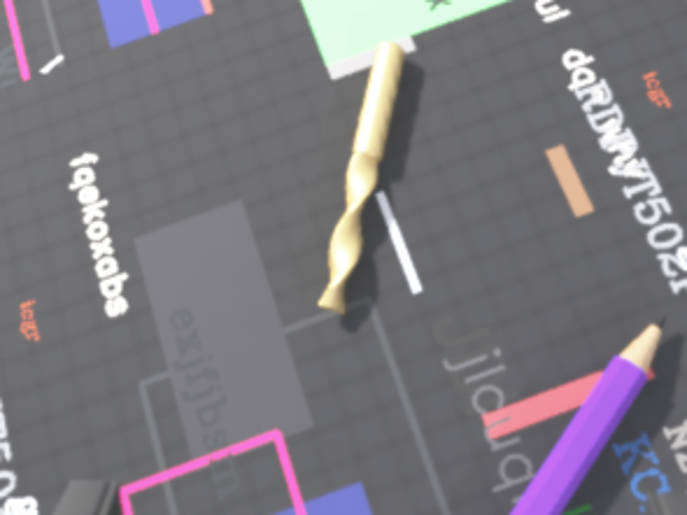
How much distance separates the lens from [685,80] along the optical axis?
258 millimetres

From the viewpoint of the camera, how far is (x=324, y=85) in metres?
0.27

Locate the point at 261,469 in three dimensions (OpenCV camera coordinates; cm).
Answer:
(-2.2, 5.8, 24.3)

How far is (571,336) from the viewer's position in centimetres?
24.1

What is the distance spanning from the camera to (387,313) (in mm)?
250

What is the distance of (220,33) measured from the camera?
11.14 inches

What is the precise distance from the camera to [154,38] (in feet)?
0.94

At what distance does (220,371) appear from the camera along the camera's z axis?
0.827ft

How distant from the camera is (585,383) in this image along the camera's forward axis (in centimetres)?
23.8

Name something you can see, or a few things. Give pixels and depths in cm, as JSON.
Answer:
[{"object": "pencil", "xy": [560, 476], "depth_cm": 22.3}]
